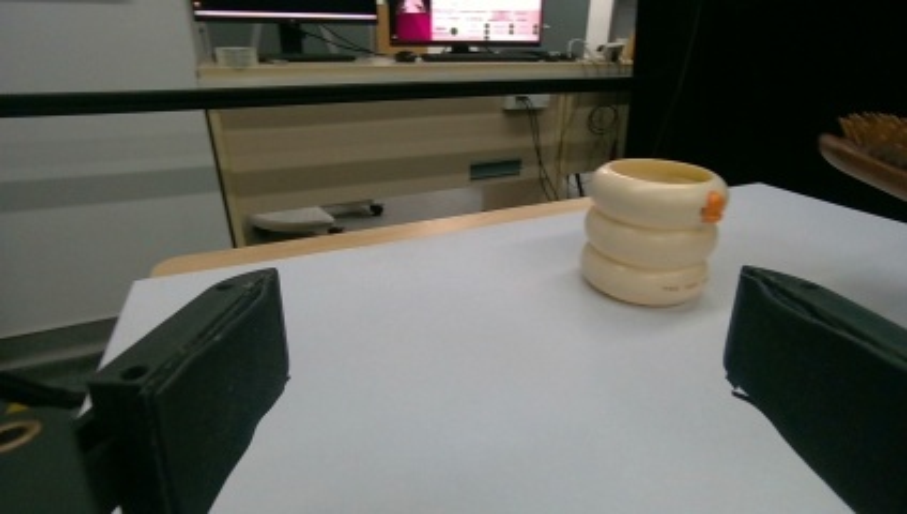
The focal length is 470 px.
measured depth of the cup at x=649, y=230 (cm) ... 34.3
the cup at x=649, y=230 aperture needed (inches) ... 3.8
